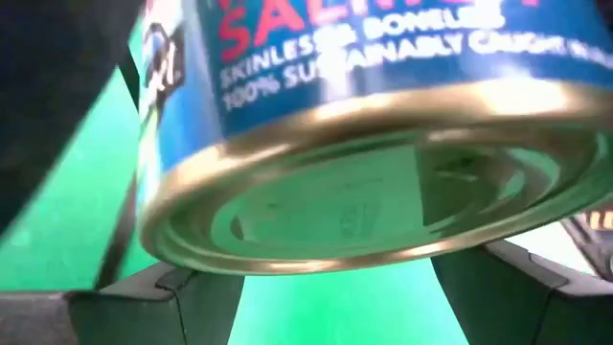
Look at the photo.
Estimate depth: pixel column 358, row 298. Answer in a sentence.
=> The estimated depth of pixel column 358, row 298 from the camera is 7.7 in.
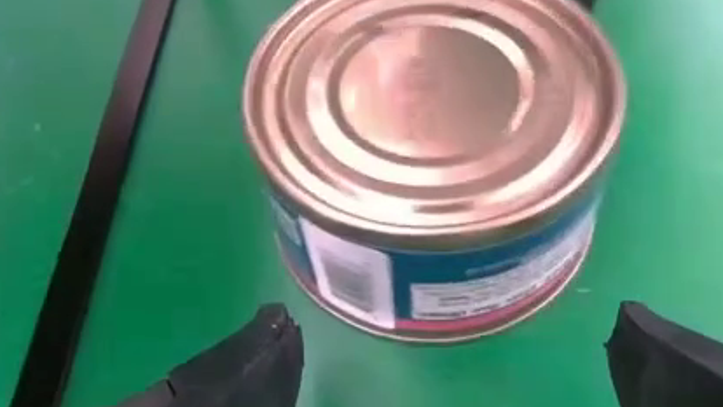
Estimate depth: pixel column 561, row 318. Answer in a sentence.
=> The estimated depth of pixel column 561, row 318 from the camera is 5.3 in.
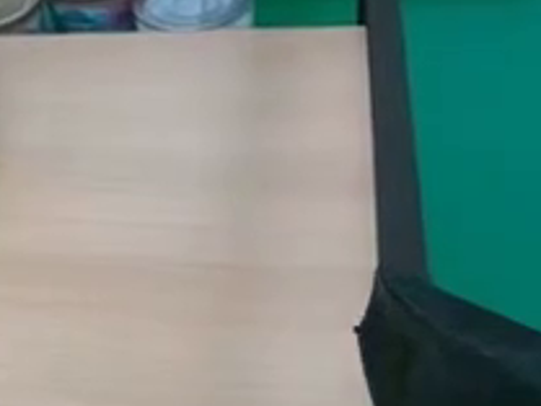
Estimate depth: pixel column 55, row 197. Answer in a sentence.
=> The estimated depth of pixel column 55, row 197 from the camera is 10.9 in.
